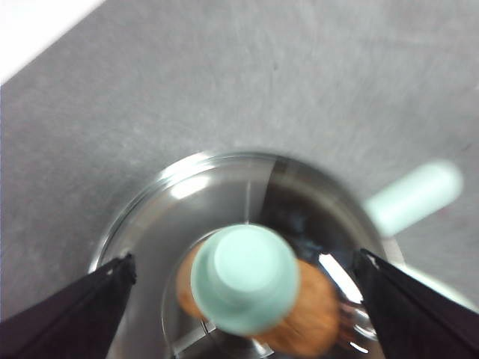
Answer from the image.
The side offset from the fingertips to the potato at 299,315 works out to twenty-seven millimetres to the right.
Looking down the gripper's axis, the fingertips are behind the mint knob at 245,277 by seven millimetres.
Aligning the fingers with the potato at 299,315, as seen in the wrist camera, takes a vertical move of fifty-four millimetres down.
